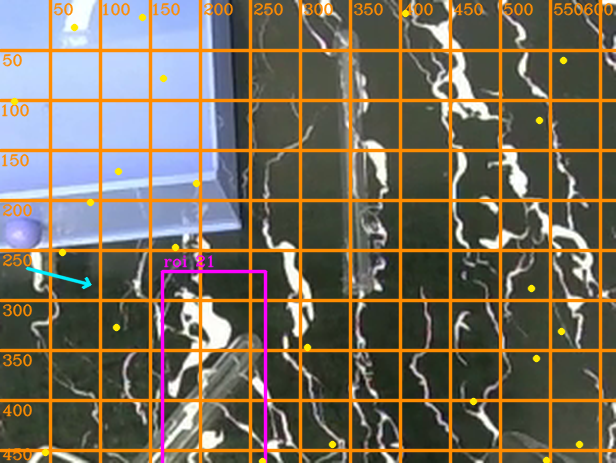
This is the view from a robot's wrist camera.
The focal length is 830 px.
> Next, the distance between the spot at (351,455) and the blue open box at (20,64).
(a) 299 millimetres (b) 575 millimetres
a
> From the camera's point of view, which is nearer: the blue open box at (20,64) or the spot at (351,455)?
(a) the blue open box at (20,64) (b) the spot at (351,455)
b
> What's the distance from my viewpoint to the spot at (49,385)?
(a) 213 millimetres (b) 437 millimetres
b
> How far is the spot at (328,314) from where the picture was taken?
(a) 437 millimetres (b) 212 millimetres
a
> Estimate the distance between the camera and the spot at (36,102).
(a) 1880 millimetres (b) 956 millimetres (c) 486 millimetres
c
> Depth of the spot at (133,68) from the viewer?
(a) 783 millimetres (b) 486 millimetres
b
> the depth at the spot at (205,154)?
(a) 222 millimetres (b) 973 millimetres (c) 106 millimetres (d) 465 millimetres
d
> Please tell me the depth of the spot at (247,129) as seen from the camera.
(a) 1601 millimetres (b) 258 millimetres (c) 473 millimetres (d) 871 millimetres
c
